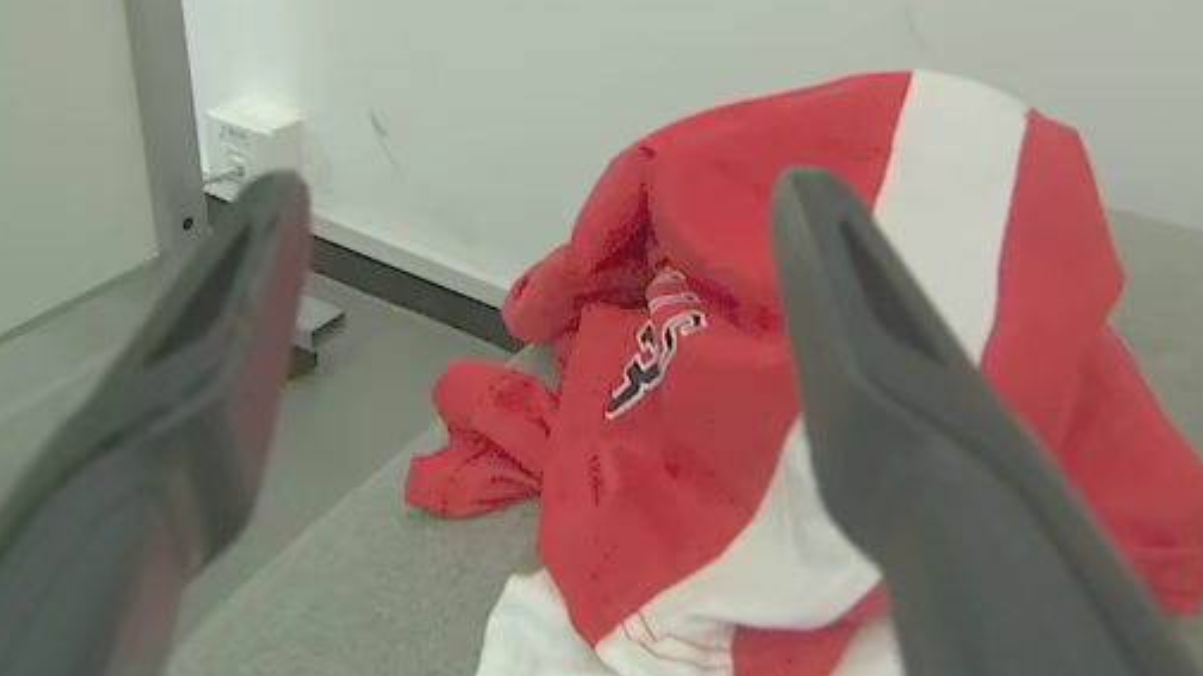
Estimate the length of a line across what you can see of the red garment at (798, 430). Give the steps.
Real span ≈ 14.9 cm
Edge pixels: (720, 108), (849, 640)
Span in the image = √((849 − 720)² + (640 − 108)²) = 547 px
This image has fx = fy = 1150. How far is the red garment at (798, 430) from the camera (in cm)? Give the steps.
Depth = focal length × real span / span in the image = 1150 × 14.9 / 547 = 31.3 cm
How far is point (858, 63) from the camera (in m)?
0.729
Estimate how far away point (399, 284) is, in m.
1.045
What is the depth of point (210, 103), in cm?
104.6
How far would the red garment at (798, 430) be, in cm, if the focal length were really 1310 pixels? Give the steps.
Depth = focal length × real span / span in the image = 1310 × 14.9 / 547 = 35.7 cm
